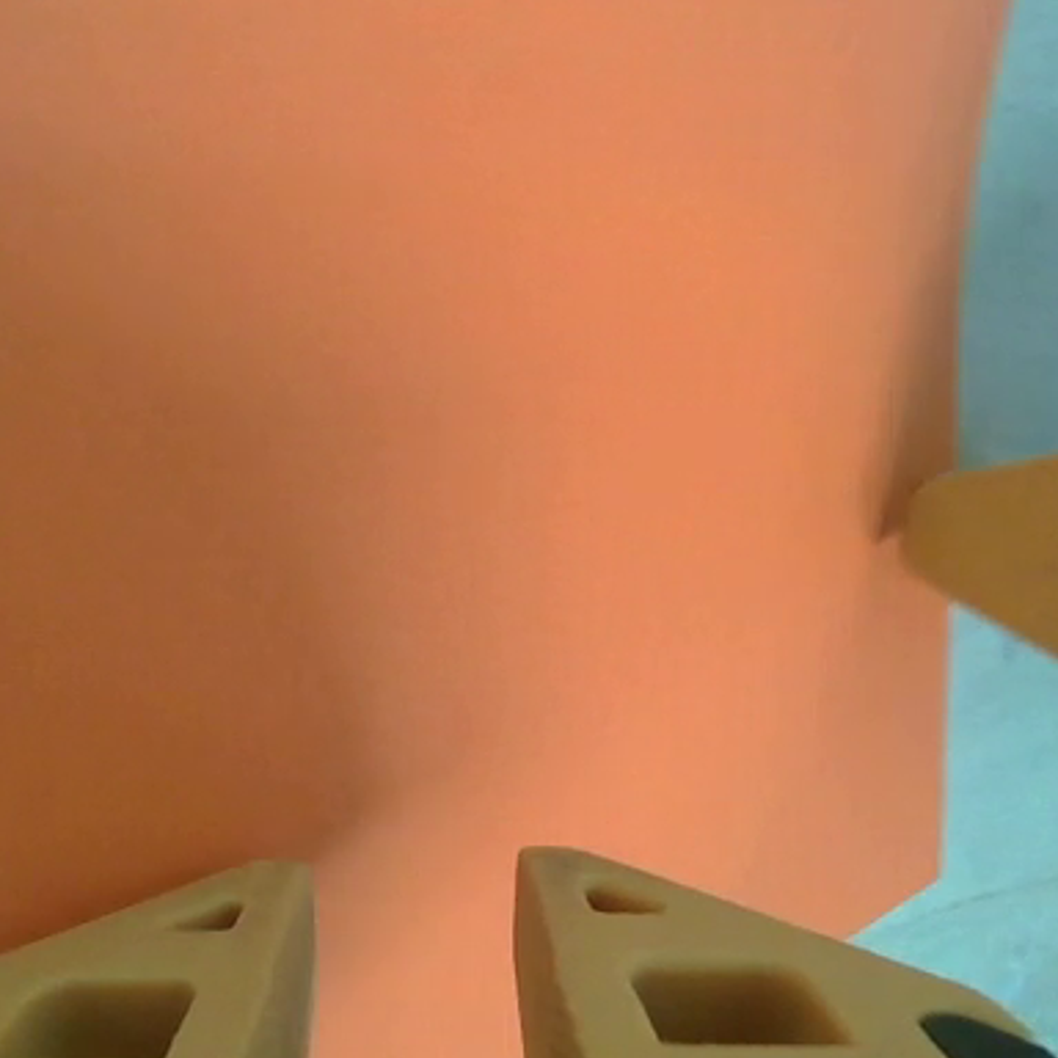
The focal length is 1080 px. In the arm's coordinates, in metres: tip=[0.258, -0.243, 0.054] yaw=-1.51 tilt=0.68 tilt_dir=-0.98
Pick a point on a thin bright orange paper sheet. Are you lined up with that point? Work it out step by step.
Thin bright orange paper sheet: at (343, 315)
Spot straight below the gripper: (212, 763)
Offset right in the picture ~ 0.016 m
Offset up in the picture ~ 0.052 m
Picture right, in the arm's axes = (cos(yaw), sin(yaw)) = (cos(-1.51), sin(-1.51)) = (0.061, -0.998)
Picture up, in the arm's axes = (-sin(yaw), cos(yaw)) = (0.998, 0.061)
Move = offset right * picture right + offset up * picture up = 0.016 * (0.061, -0.998) + 0.052 * (0.998, 0.061) = (0.053, -0.013) m
Goal = tip + move = (0.258, -0.243) + (0.053, -0.013) = (0.311, -0.256) m
Distance to move = sqrt(0.053**2 + (-0.013)**2) = 0.055 m
Lined up (within 0.02 m)? 0.055 >= 0.02, so no
